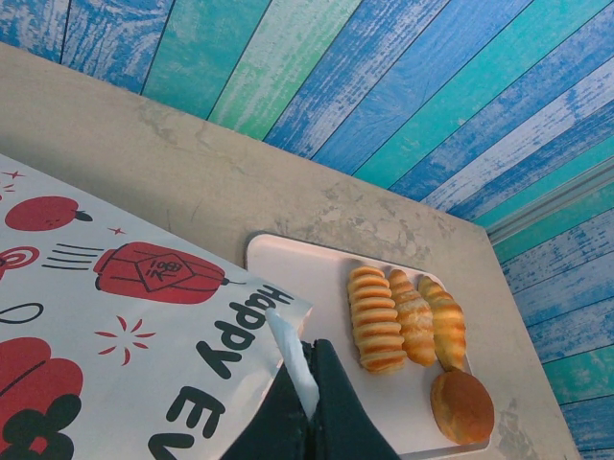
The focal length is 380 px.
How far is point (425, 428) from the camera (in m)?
0.480
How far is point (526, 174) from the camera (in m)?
0.774
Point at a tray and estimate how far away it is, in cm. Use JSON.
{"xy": [288, 264], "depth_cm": 48.7}
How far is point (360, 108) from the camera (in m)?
0.583
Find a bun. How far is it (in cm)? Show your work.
Location: (462, 406)
Endpoints: (432, 412), (492, 403)
Size in the image = √((492 − 432)² + (412 − 403)²) = 61 px
Physical size ≈ 8.4 cm
Distance = focal length × physical size / size in the image = 380 × 8.4 / 61 = 52.3 cm
